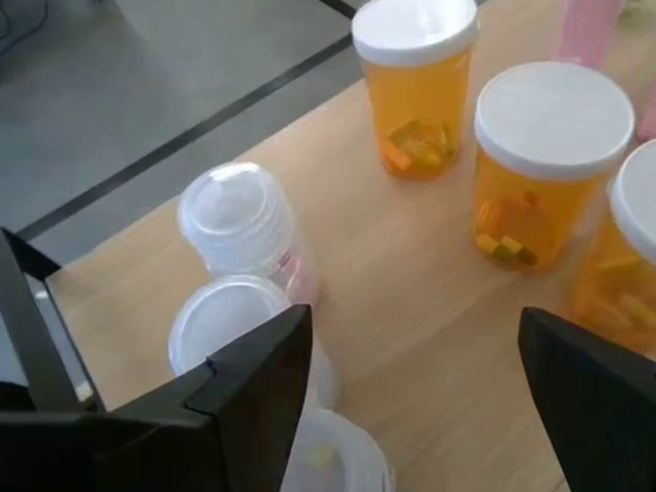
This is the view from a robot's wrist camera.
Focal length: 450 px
Quick check: width of the white cap @ (553, 109)? Round it. Reply in plain English. -> That'd be about 4 cm.
How far is the white cap @ (553, 109) from where the picture was taken? Round it. Reply in plain English. -> About 13 cm from the camera.
